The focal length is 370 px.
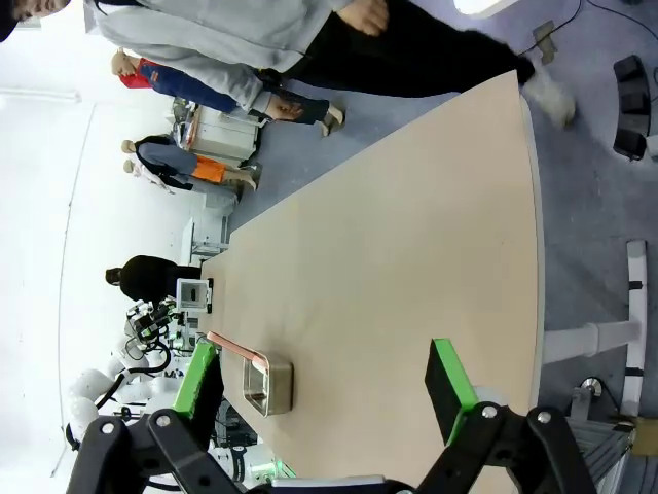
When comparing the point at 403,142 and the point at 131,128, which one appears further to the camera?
the point at 131,128

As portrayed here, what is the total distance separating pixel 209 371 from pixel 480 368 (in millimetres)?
296

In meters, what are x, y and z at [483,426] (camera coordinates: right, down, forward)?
(0.041, 0.046, 0.086)

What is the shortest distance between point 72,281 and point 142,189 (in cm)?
155.4

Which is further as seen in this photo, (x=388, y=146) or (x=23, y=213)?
(x=23, y=213)

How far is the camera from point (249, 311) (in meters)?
1.018

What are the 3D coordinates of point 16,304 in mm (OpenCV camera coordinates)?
(-3915, 630, 3415)

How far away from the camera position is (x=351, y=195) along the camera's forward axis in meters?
0.594

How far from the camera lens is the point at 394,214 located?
48.8cm

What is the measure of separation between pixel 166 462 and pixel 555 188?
132.8 cm

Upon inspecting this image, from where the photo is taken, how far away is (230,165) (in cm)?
455.5

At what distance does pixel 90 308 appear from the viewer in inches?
157.23

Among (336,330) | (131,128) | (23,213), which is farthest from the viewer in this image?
(131,128)

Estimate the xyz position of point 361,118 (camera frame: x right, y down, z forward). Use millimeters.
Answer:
(204, -878, 2303)

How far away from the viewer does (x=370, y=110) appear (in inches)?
86.50

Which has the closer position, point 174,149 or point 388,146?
point 388,146

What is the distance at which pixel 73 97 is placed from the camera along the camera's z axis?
164.71 inches

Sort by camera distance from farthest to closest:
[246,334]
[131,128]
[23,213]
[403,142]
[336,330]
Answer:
[131,128]
[23,213]
[246,334]
[336,330]
[403,142]

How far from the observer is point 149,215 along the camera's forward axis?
457.3 centimetres

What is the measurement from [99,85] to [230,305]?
512.2cm

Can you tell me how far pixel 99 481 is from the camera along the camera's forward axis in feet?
0.215

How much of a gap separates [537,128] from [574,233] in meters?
0.424

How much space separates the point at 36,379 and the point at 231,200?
360.2 centimetres
